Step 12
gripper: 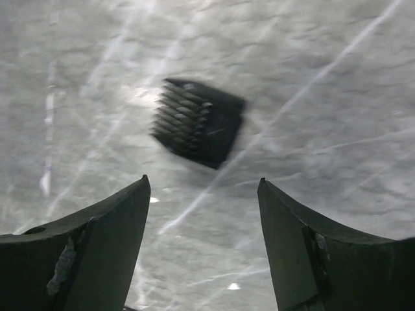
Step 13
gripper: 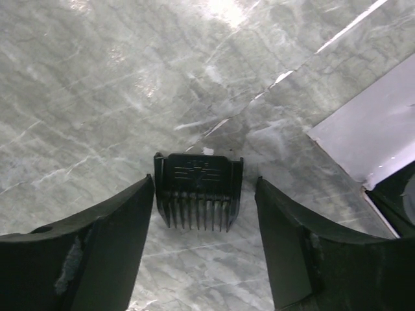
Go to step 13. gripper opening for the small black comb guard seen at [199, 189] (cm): 4.9
